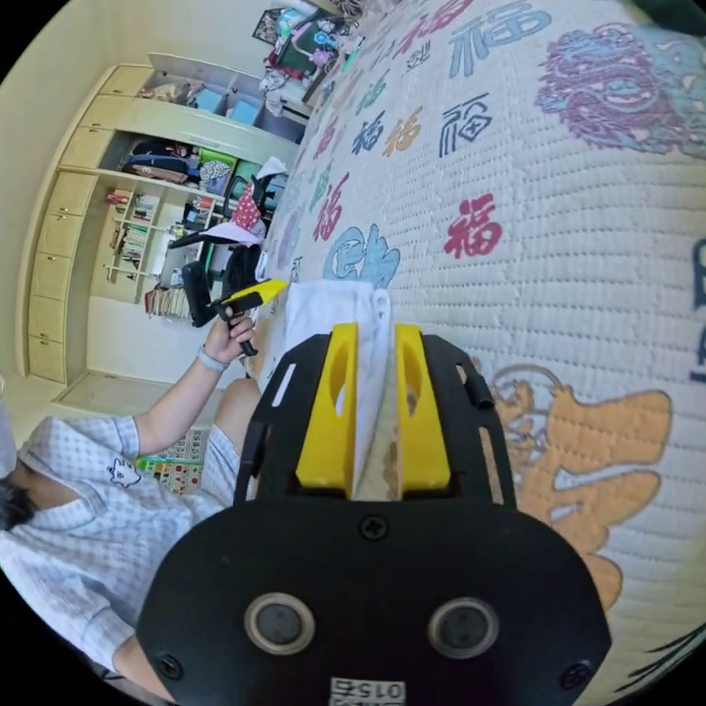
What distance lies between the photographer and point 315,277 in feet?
1.234

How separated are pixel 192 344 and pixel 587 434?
326.5 centimetres

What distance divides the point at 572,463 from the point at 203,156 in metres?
3.076

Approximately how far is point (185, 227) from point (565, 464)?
312.9cm

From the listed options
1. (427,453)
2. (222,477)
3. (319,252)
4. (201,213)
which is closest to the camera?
(427,453)

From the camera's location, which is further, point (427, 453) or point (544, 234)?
point (544, 234)

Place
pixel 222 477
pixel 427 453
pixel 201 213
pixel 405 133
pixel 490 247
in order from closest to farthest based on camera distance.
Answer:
pixel 427 453, pixel 490 247, pixel 405 133, pixel 222 477, pixel 201 213

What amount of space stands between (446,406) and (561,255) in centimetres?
10.4

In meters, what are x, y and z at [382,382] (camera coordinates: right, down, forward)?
(0.025, 0.026, 0.218)

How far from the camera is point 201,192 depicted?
1.910 m

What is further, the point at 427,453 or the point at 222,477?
the point at 222,477

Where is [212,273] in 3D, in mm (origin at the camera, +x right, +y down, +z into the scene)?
(-1509, -814, 2398)

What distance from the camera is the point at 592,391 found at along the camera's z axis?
8.2 centimetres

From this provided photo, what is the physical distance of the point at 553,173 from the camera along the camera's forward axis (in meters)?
0.093

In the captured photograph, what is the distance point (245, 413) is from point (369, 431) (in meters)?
0.539

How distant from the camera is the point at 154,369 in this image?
98.79 inches

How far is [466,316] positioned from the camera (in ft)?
0.492

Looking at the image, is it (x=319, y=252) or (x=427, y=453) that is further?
(x=319, y=252)

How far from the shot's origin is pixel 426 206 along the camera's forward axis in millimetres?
189

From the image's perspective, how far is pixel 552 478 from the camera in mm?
92

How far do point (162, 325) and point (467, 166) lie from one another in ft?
10.521

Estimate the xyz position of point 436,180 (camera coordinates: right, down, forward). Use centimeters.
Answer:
(6.9, -14.8, 17.8)

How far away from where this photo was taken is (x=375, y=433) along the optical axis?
0.221 metres
